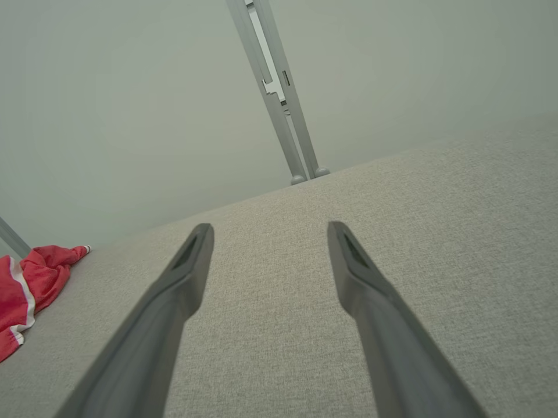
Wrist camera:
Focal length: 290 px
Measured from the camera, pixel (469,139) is 0.420 metres away.
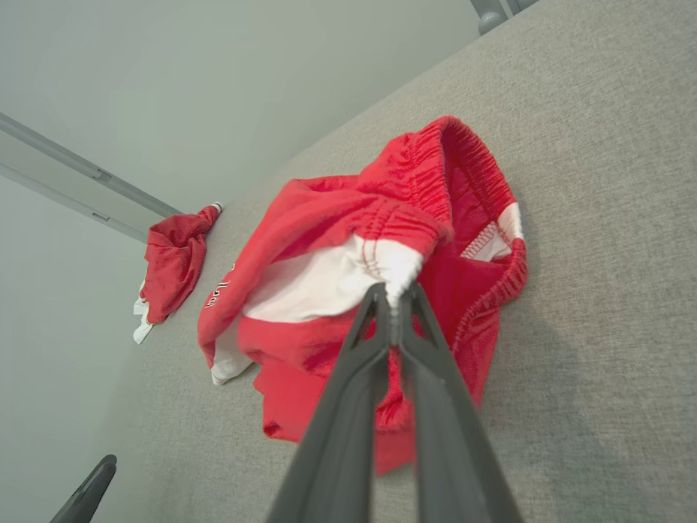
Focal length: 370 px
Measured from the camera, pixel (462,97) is 0.291 metres away.
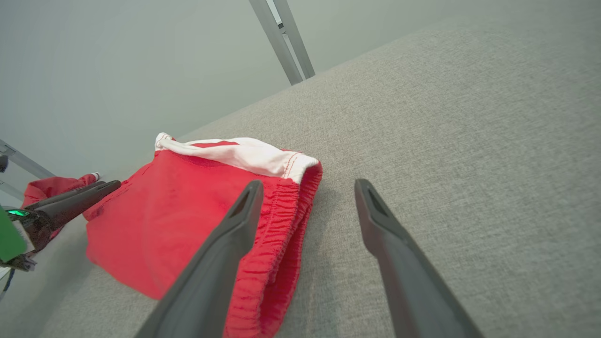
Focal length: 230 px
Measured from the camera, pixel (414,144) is 0.172 metres away.
